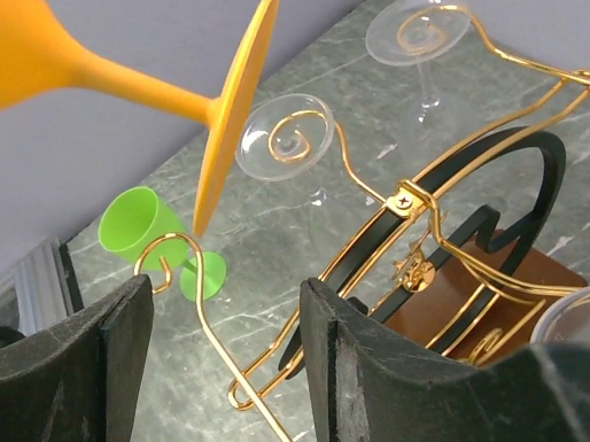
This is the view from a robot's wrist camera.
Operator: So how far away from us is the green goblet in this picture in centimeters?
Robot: Estimated at 55.0 cm.
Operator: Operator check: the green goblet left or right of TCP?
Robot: Left, as far as I can tell.
